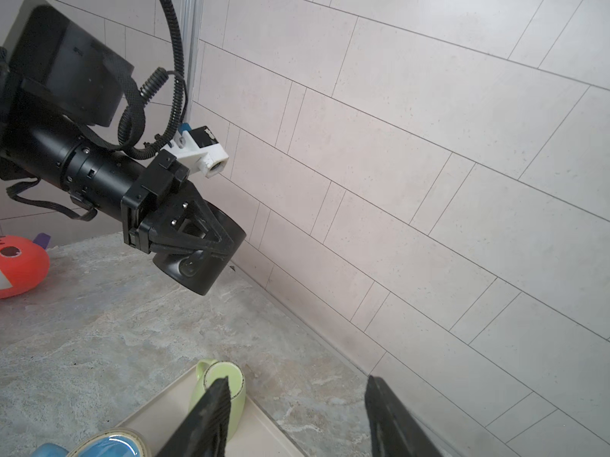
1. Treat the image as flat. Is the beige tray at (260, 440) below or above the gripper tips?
Below
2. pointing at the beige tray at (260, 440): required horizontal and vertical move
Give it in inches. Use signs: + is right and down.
[-2.6, 14.7]
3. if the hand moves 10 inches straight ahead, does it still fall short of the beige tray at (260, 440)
No
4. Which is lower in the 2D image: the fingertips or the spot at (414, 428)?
The spot at (414, 428)
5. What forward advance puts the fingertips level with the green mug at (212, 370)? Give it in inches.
7.6
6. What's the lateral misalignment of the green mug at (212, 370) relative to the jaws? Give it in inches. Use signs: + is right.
-5.1
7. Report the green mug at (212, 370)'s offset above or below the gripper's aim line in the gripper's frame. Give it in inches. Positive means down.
9.3
